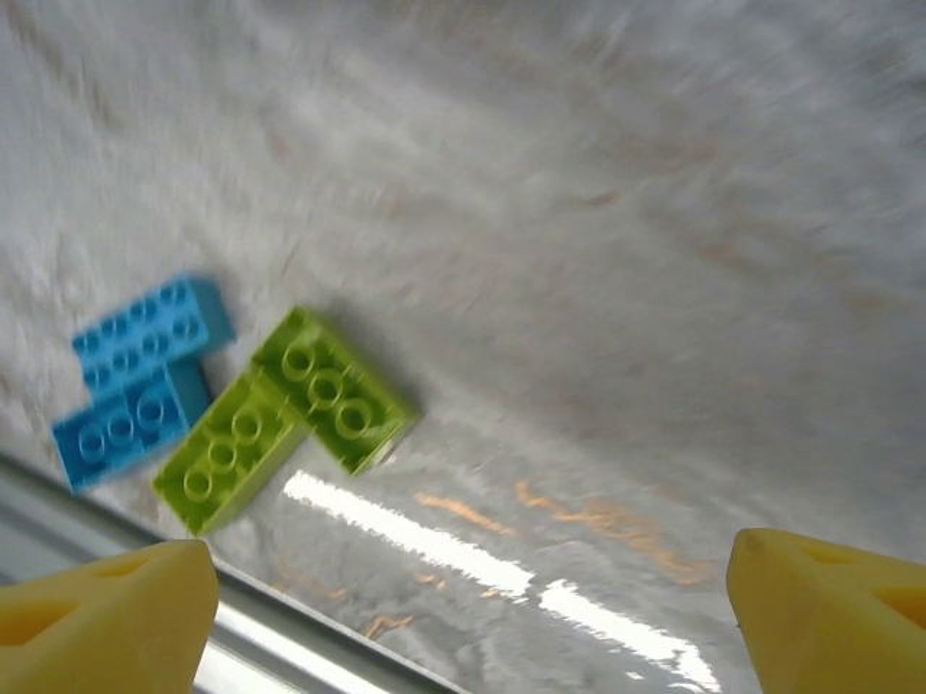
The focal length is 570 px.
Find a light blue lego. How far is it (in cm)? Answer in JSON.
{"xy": [178, 321], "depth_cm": 23.4}
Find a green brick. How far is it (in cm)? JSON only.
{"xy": [316, 375], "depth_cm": 21.7}
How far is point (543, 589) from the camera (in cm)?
21.5
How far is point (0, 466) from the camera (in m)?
0.28
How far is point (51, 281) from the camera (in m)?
0.27
